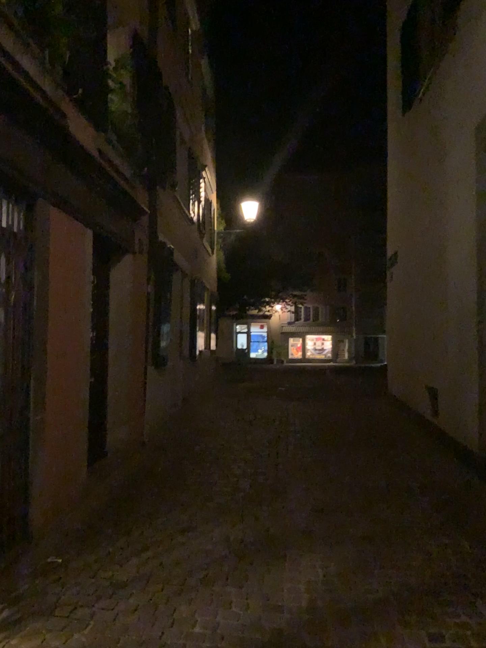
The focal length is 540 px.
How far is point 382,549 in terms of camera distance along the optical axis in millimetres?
3264

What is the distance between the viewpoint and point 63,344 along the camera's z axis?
3.69 m

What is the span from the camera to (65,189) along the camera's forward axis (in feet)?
12.2

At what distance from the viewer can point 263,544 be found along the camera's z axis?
3.36 meters

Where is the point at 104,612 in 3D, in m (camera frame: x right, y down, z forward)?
(-0.65, 1.40, 2.56)

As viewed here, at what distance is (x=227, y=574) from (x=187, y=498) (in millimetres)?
1237

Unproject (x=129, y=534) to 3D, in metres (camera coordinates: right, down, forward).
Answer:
(-0.72, 1.39, 3.46)

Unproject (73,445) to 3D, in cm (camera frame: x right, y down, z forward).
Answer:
(-121, 92, 388)

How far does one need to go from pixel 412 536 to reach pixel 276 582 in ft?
3.48

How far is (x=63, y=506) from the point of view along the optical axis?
3.70 metres

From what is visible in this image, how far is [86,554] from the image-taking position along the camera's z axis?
10.3ft

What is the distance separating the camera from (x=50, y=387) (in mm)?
3564

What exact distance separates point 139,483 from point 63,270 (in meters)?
1.91

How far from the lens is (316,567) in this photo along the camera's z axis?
3.05 metres

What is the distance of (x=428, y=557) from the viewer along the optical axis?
3.15m
